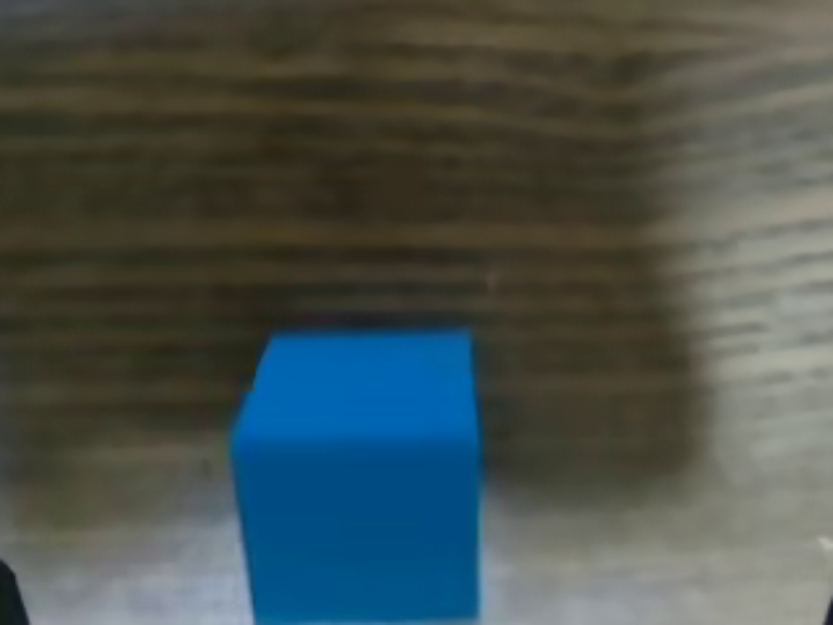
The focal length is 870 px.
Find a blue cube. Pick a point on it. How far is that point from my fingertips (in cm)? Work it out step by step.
Where the fingertips would meet: at (423, 617), depth ≈ 9.9 cm
Blue cube: at (357, 452), depth ≈ 8.8 cm
Forward = object depth - fingertip depth = 8.8 - 9.9 = -1.1 cm
Right of the fingertips ≈ -0.7 cm
Down from the fingertips ≈ -2.0 cm
Straight-line distance = √(forward² + right² + down²) = √((-1.1)² + (-0.7)² + (-2.0)²) = 2.4 cm
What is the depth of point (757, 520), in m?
0.123
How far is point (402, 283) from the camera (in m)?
0.108
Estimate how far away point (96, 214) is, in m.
0.104
